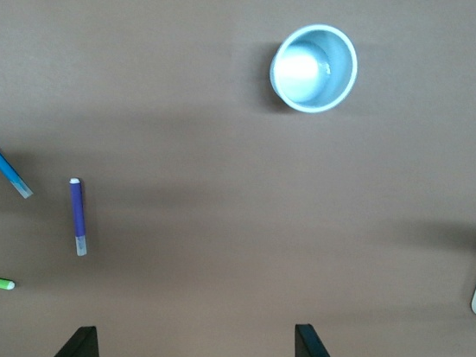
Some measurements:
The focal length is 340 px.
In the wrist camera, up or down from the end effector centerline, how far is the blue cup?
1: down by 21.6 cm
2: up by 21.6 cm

2

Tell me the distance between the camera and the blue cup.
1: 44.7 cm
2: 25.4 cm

1

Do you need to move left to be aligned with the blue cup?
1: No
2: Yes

1

